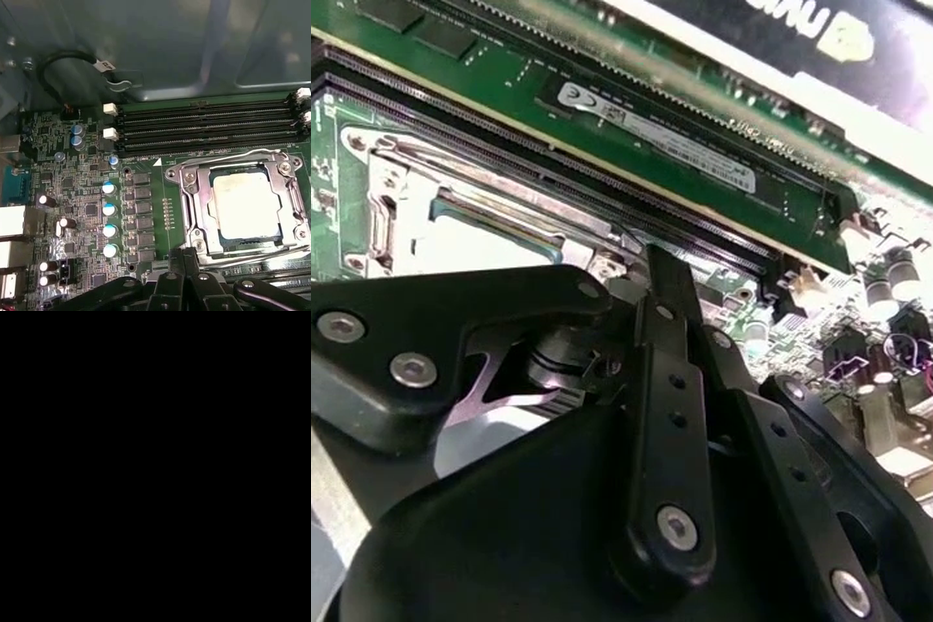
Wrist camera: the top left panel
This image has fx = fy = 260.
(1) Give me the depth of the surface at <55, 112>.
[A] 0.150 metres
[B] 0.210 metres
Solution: B
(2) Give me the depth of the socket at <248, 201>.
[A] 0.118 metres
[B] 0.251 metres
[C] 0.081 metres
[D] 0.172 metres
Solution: D
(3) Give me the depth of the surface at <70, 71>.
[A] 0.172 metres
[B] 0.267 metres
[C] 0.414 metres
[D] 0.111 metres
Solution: A
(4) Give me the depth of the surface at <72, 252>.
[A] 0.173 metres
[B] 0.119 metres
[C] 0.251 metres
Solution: A
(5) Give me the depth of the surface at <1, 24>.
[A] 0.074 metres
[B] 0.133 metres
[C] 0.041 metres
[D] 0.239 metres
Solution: B
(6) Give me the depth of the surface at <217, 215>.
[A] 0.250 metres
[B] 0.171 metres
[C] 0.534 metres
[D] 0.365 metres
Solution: B
